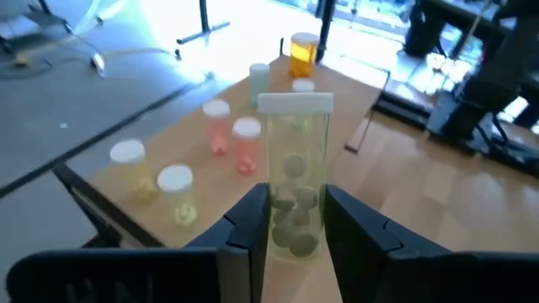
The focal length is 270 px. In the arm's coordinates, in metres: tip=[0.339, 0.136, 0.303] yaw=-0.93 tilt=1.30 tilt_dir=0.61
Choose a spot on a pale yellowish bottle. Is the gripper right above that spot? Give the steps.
Pale yellowish bottle: pixel (293, 160)
Going straight down, the gripper lands at: (297, 201)
Gap right in the picture ≈ -0.005 m
Gap up in the picture ≈ 0.002 m
Picture right, in the arm's axes = (cos(yaw), sin(yaw)) = (cos(-0.93), sin(-0.93)) = (0.598, -0.802)
Picture up, in the arm's axes = (-sin(yaw), cos(yaw)) = (0.802, 0.598)
Move = gap right × picture right + gap up × picture up = -0.005 × (0.598, -0.802) + 0.002 × (0.802, 0.598) = (-0.001, 0.005) m
Target = tip + move = (0.339, 0.136) + (-0.001, 0.005) = (0.338, 0.141) m
Distance to move = √((-0.001)² + 0.005²) = 0.005 m
Lined up (within 0.02 m)? 0.005 < 0.02, so yes
